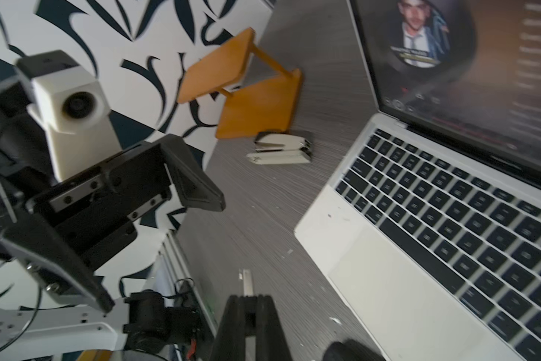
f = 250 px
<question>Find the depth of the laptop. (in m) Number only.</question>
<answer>0.252</answer>
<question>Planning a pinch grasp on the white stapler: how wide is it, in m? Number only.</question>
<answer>0.055</answer>
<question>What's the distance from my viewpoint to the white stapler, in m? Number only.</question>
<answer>0.470</answer>
